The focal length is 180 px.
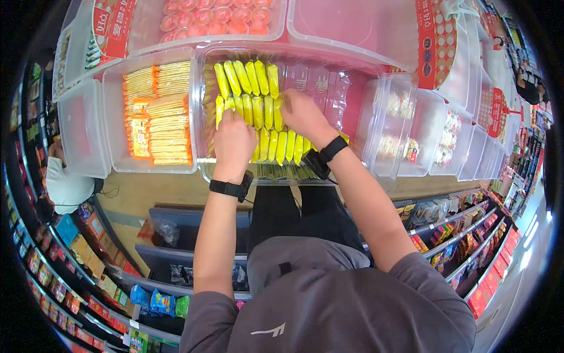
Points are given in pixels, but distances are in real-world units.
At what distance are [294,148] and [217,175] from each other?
245 mm

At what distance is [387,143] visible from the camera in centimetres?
52.4

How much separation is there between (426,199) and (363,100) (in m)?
2.319

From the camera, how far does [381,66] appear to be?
1.157 ft

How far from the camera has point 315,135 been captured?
0.353 m

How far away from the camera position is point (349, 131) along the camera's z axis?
55.1 centimetres

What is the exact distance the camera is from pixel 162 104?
1.161ft

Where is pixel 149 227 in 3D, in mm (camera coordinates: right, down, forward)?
(-1254, 536, 1322)

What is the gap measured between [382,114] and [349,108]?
5.32 inches

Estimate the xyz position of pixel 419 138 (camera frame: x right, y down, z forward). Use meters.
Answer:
(0.558, -0.132, 0.570)

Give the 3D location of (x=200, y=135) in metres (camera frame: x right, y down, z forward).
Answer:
(-0.185, -0.081, 0.380)

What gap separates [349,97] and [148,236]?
1917 mm

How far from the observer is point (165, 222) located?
4.090ft

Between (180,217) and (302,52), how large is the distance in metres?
1.444

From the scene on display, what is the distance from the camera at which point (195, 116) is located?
0.354 metres

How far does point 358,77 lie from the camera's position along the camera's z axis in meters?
0.490

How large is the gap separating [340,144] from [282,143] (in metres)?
0.183

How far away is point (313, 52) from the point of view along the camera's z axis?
1.052ft
